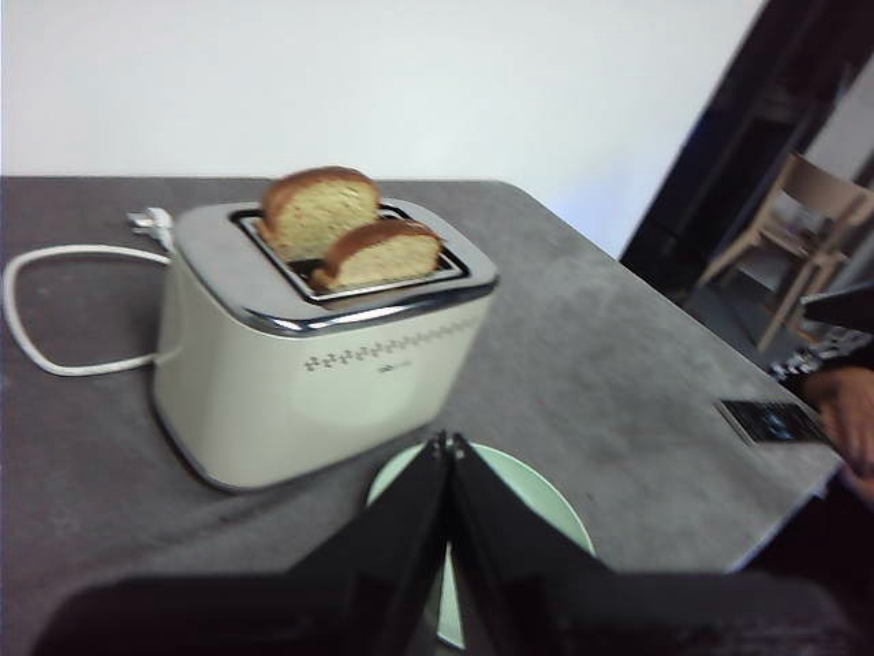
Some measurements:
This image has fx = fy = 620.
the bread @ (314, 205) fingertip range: 37 centimetres
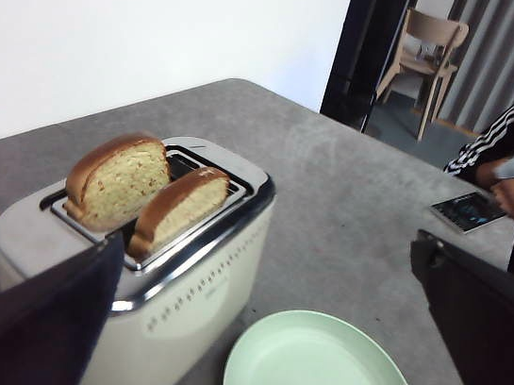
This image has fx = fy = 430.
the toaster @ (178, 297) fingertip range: 24 centimetres
